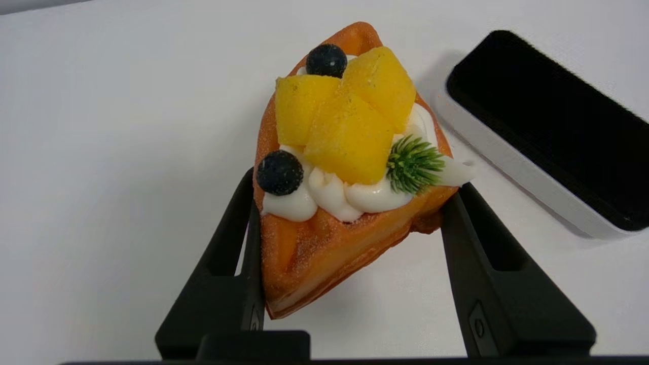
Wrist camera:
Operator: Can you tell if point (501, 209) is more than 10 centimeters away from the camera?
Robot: yep
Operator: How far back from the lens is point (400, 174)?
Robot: 9.0 centimeters
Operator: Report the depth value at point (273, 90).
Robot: 22.0 centimeters
